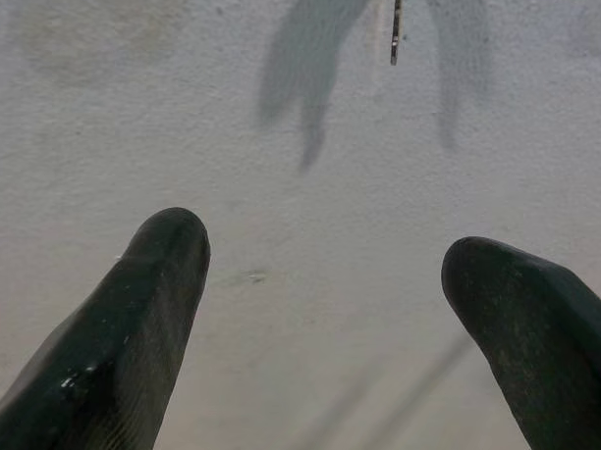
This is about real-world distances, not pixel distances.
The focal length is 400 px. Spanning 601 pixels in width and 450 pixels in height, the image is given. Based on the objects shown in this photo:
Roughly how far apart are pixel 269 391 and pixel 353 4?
1.025 feet

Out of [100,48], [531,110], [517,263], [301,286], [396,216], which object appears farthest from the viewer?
[301,286]

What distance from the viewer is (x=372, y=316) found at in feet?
1.003

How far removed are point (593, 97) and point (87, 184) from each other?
0.267 m

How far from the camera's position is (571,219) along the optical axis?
0.269 m

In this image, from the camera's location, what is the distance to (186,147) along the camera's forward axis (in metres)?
0.191

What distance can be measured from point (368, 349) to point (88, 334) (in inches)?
11.94

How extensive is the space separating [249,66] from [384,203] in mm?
111

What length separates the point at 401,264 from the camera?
27.2 cm

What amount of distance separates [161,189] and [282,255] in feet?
0.276

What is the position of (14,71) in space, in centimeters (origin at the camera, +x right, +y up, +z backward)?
(-11.4, 6.1, -15.7)

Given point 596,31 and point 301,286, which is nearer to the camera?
point 596,31

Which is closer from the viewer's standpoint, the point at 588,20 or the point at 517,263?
the point at 517,263

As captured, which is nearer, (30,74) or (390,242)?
(30,74)

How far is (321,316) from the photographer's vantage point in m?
0.295

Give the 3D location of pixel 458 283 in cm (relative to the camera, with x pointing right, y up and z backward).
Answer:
(3.9, -1.5, -9.9)

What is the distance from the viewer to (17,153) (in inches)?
7.02

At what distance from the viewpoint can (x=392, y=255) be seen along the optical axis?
0.265m

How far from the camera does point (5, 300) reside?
9.23 inches

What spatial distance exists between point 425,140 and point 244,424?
0.323 meters

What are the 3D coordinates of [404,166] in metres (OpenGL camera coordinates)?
(0.057, 0.033, -0.220)

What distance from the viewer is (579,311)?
0.212 ft

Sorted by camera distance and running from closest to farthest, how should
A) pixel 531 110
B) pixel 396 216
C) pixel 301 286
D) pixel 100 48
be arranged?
pixel 100 48 < pixel 531 110 < pixel 396 216 < pixel 301 286
